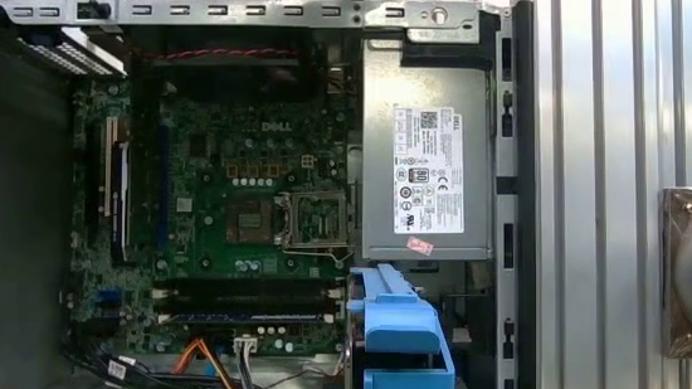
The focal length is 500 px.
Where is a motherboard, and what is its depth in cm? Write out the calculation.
Location: (213, 210)
Edge pixels: (73, 211), (350, 220)
Apparent size = √((350 − 73)² + (220 − 211)²) = 277 px
True size ≈ 24.5 cm
Distance = focal length × true size / apparent size = 500 × 24.5 / 277 = 44.2 cm
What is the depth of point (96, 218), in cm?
43.6
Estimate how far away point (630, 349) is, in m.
0.466
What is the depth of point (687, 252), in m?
0.448
